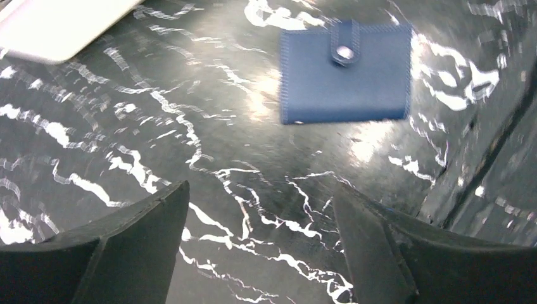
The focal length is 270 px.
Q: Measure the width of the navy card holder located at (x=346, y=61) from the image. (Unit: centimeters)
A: 10.2 cm
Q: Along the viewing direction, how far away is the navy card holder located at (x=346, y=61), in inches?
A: 8.4 in
